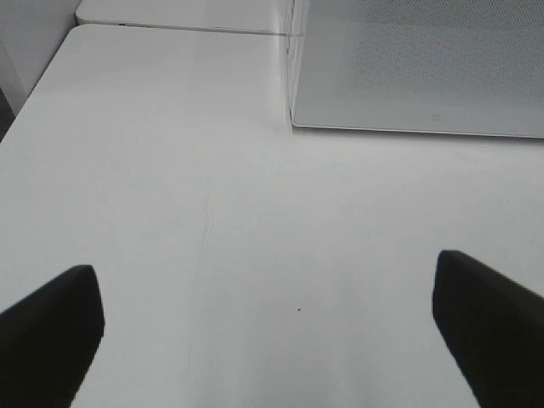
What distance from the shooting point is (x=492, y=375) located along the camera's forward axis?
0.10 meters

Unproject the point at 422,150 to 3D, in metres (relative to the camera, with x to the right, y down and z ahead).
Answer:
(0.166, -0.039, 0.458)

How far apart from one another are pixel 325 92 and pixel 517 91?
7.35 inches

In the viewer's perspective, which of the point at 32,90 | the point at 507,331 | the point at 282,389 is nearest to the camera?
the point at 507,331

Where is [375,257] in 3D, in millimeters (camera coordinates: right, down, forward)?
(92, 63, 370)

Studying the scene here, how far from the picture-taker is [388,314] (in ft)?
1.10

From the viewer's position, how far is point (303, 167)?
17.38 inches

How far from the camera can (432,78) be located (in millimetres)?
410

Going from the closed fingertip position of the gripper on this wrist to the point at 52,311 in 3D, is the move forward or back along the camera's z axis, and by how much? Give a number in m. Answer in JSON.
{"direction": "back", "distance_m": 0.025}

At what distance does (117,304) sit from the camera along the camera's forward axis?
0.34 m

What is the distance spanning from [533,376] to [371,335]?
0.26m

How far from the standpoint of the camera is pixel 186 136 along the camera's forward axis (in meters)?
0.47

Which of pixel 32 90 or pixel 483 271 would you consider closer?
pixel 483 271

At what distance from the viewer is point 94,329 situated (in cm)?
11.6

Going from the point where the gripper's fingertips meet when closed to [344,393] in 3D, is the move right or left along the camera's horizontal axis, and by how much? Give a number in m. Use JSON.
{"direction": "right", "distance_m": 0.052}

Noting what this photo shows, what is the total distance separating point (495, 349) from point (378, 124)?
381 millimetres

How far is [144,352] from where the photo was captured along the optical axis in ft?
1.03

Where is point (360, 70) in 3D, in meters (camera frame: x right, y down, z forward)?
(0.087, -0.111, 0.404)

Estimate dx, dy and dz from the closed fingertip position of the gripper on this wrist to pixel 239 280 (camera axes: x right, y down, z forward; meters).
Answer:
(-0.026, 0.048, 0.234)

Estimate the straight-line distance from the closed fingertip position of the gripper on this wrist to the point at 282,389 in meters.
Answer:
0.21

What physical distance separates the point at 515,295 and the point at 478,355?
1.9cm

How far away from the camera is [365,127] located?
0.46 metres

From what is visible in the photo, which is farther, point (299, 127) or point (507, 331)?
point (299, 127)

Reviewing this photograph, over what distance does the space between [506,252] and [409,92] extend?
0.572ft

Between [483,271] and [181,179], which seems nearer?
[483,271]

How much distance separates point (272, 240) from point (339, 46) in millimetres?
188

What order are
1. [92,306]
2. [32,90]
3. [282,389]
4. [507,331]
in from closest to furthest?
[507,331] → [92,306] → [282,389] → [32,90]
